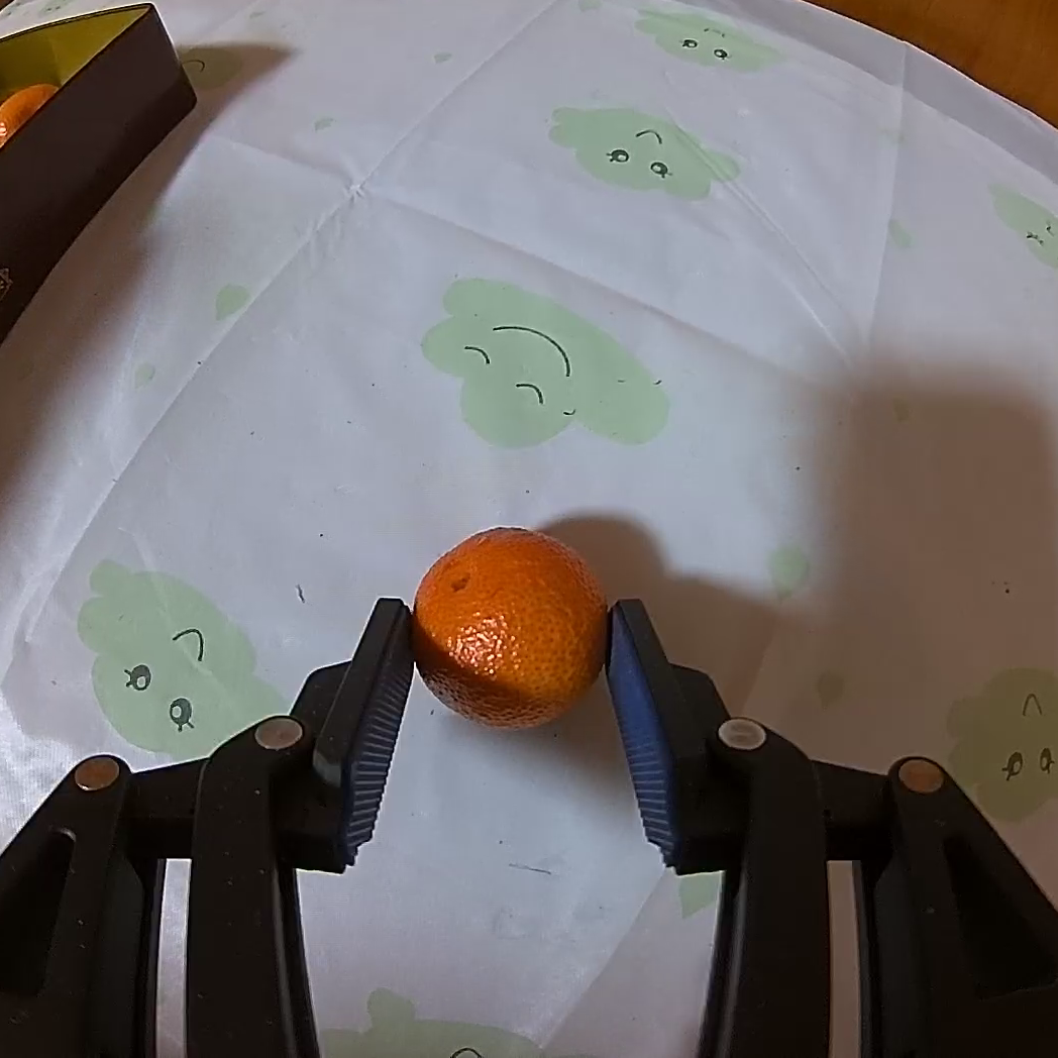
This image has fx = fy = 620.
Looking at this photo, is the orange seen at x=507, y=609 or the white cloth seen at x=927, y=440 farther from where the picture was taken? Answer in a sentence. Of the orange seen at x=507, y=609 and the white cloth seen at x=927, y=440, the more distant from the viewpoint is the white cloth.
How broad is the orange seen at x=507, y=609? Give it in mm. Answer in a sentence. The physical width of the orange seen at x=507, y=609 comes out to 35 millimeters.
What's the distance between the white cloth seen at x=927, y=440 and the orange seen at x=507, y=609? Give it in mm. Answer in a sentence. The straight-line distance between the white cloth seen at x=927, y=440 and the orange seen at x=507, y=609 is 135 millimeters.
